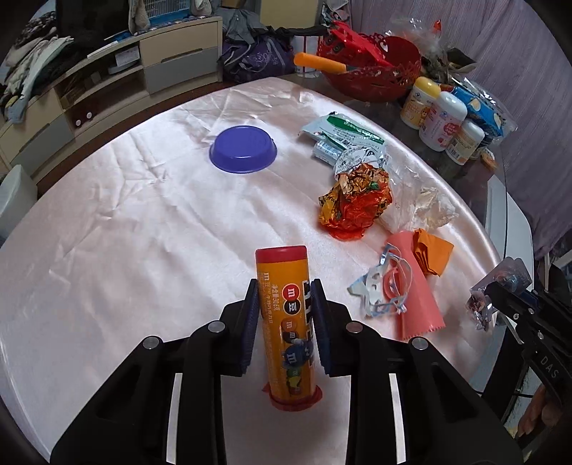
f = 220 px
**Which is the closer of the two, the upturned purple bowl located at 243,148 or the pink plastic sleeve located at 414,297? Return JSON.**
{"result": "pink plastic sleeve"}

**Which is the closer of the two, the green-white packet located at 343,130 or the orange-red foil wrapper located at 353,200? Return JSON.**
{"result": "orange-red foil wrapper"}

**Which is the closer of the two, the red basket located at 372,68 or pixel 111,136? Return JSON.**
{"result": "red basket located at 372,68"}

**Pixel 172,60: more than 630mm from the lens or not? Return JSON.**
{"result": true}

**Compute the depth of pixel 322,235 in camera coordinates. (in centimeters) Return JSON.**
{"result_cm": 19.1}

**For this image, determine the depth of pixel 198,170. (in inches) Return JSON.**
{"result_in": 8.4}

